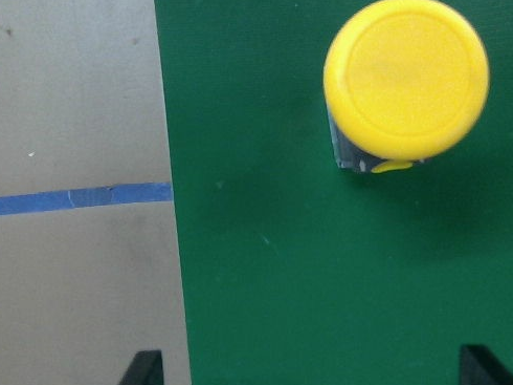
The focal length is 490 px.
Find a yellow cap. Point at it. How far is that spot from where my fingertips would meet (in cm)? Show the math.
Where the fingertips would meet: at (308, 358), depth ≈ 16.0 cm
Yellow cap: at (406, 69), depth ≈ 13.1 cm
Ahead = object depth - fingertip depth = 13.1 - 16.0 = -2.9 cm
Right of the fingertips ≈ 2.4 cm
Down from the fingertips ≈ -8.8 cm
Straight-line distance = √(ahead² + right² + down²) = √((-2.9)² + 2.4² + (-8.8)²) = 9.6 cm
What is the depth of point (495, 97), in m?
0.182
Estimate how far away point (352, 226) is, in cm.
18.5
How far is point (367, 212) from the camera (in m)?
0.184
